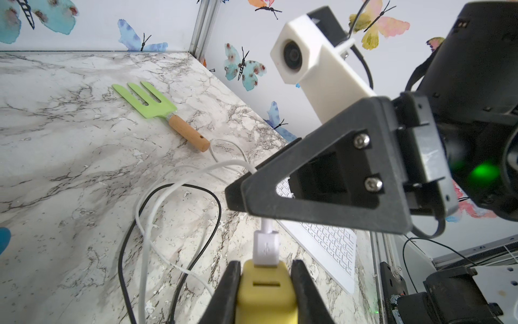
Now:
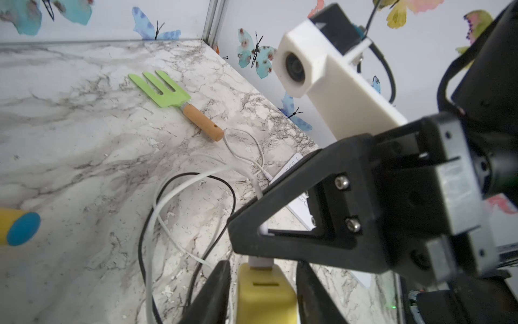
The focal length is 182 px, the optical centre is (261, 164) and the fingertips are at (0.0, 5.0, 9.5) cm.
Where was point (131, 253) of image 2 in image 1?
[110, 268]
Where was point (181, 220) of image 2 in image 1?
[165, 232]
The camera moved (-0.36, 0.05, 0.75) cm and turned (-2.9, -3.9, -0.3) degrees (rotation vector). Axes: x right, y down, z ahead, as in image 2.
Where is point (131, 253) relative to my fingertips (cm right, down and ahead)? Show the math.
In image 1: (110, 268)
Lens distortion: small
Without the rotation = (110, 268) rotated by (2.9, 3.9, 0.3) degrees = (133, 251)
Parallax in x = 133 - 131 = 2 px, too small to triangulate
Depth ≈ 19.1 cm
Right of the camera ≈ -13.7 cm
Down from the camera ≈ 8.7 cm
From the fingertips = (right, down, depth) - fingertips = (-13.7, 8.7, 19.1) - (0.0, 5.0, 9.5) = (-13.7, 3.7, 9.6) cm
If I closed now, would that point be between the fingertips? no
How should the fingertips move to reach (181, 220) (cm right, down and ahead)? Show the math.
In image 1: (165, 232)
Lens distortion: small
Without the rotation = (165, 232) rotated by (2.9, 3.9, 0.3) degrees = (181, 219)
Parallax in y = 219 - 220 = -1 px, too small to triangulate
Depth ≈ 23.4 cm
Right of the camera ≈ -10.2 cm
Down from the camera ≈ 6.7 cm
From the fingertips = (right, down, depth) - fingertips = (-10.2, 6.7, 23.4) - (0.0, 5.0, 9.5) = (-10.2, 1.7, 13.9) cm
If I closed now, would that point be between the fingertips? no
